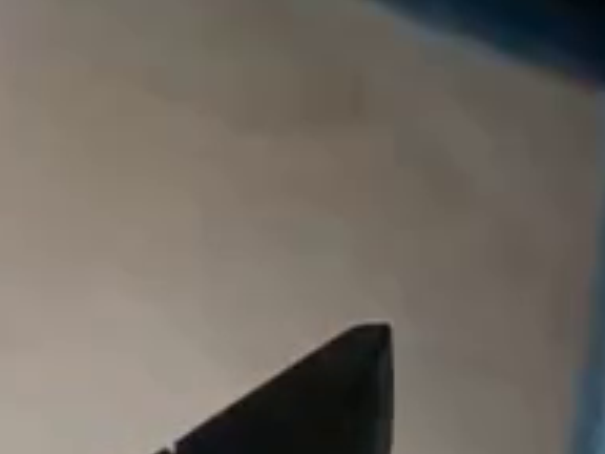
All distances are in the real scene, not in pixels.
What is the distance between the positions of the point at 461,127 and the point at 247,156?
0.032 m

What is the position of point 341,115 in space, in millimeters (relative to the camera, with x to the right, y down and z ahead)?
(6, -16, 151)

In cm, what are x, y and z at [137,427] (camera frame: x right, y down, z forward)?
(-2.4, 3.0, 16.2)

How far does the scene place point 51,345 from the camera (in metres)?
0.156

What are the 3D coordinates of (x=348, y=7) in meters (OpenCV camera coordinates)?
(0.007, -0.031, 0.145)

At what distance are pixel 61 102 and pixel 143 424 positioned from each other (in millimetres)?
50

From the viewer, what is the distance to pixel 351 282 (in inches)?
6.28

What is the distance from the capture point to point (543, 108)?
6.03 inches

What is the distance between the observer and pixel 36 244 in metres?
0.151

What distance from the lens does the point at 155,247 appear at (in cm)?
15.4

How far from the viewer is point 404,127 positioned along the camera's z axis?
0.500ft

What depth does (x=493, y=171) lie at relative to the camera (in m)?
0.156

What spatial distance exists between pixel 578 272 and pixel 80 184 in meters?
0.078

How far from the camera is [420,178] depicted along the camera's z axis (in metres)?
0.155

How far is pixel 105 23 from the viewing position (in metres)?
0.143

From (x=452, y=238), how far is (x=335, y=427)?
81 millimetres
